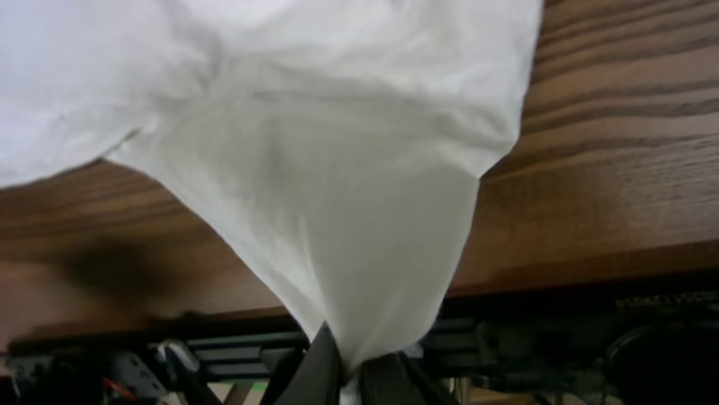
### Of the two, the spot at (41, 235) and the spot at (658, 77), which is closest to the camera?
the spot at (658, 77)

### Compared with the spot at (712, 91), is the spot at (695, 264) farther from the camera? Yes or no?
yes

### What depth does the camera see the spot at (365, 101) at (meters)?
0.180 metres

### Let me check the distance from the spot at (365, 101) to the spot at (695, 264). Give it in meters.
0.201 metres

